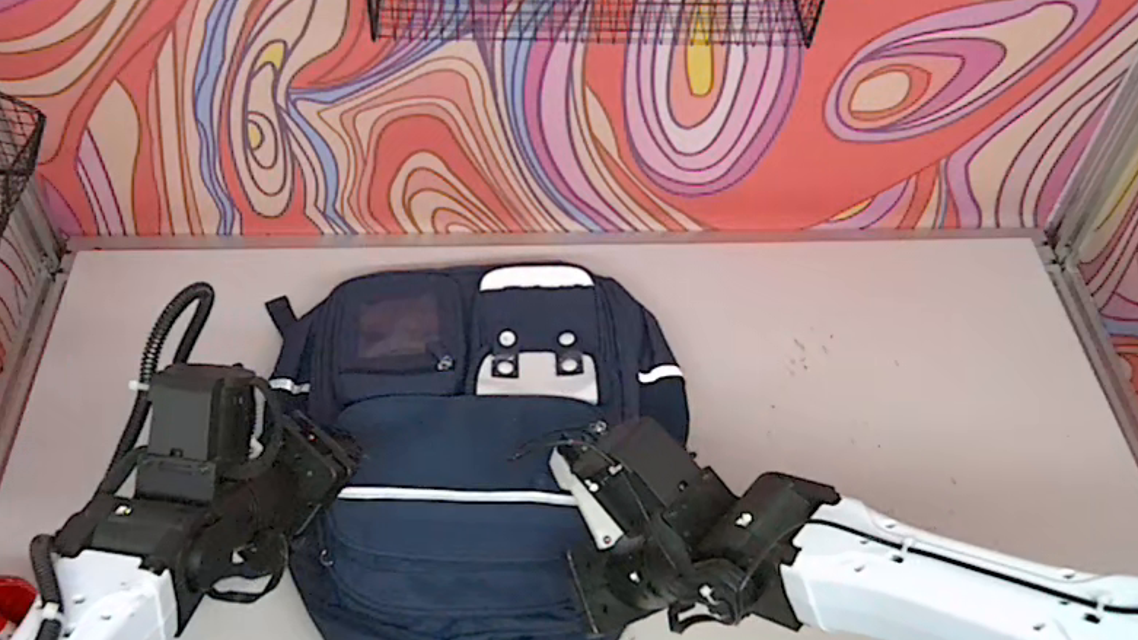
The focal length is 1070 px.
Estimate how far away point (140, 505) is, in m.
0.606
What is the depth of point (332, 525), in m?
0.854
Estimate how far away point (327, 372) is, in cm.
100.0
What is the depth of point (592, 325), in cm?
103.8
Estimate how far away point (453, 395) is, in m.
0.979
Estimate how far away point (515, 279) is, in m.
1.088
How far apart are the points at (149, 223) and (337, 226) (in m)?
0.222
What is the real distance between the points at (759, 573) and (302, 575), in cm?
43.9
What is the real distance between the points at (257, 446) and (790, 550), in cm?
38.4
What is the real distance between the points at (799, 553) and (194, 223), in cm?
89.5
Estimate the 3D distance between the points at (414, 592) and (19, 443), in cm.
46.2
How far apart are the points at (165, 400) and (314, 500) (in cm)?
15.0
